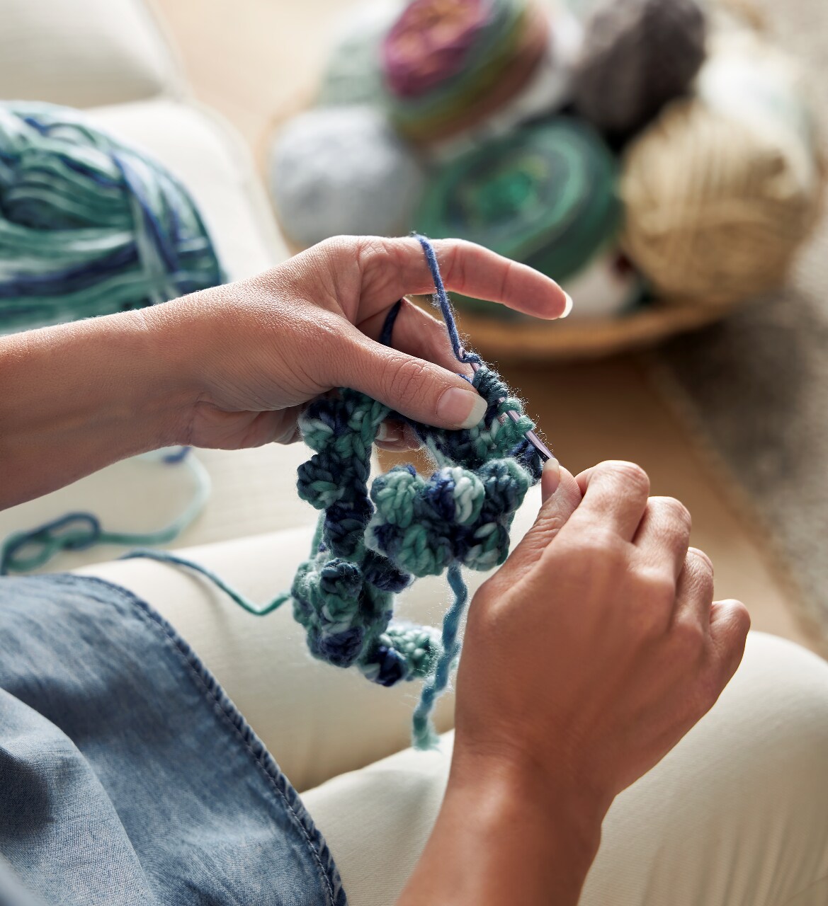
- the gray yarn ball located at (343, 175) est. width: 0.115 meters
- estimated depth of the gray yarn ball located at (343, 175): 1.055 meters
